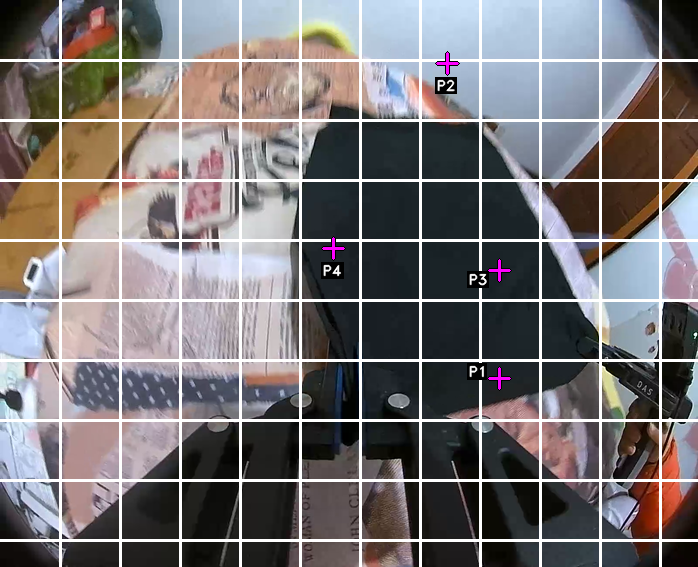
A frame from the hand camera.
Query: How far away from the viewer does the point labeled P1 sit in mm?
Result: Approximately 169 mm
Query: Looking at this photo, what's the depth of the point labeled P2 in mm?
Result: Approximately 1017 mm
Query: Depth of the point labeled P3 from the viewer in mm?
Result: Approximately 228 mm
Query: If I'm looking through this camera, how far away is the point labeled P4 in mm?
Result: Approximately 209 mm
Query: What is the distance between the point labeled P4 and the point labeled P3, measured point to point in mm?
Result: Approximately 157 mm
